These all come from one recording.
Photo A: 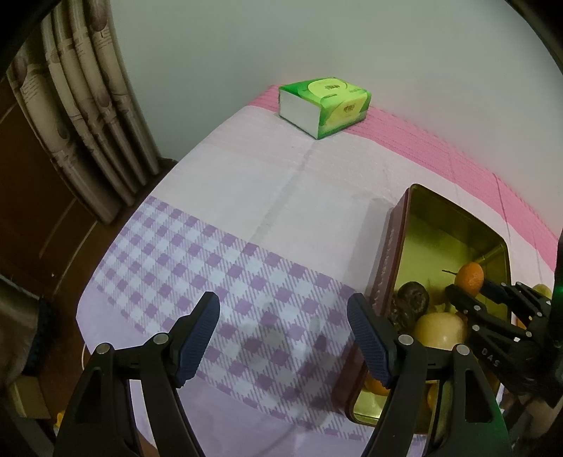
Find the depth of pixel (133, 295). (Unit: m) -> Looks like 0.184m.
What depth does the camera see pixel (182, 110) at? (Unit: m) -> I'd estimate 0.605m.
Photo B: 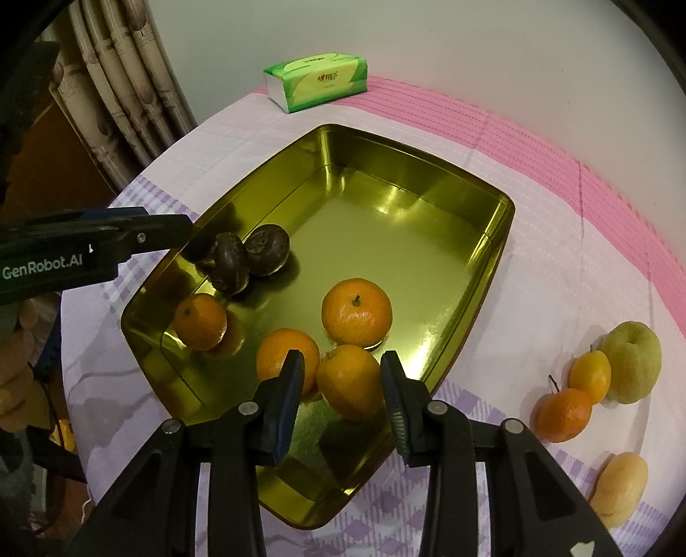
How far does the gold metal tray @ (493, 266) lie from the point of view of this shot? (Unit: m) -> Roughly 0.130m from the viewpoint.
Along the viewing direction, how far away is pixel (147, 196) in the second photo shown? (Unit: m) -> That's 0.263m.
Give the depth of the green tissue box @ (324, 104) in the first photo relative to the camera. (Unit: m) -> It's 0.254m away.
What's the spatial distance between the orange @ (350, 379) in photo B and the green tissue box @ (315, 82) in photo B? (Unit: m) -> About 0.371m, straight-line.
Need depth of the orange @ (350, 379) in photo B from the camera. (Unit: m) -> It's 0.119m away.
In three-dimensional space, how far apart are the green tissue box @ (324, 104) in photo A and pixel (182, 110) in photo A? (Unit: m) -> It comes to 0.600m.
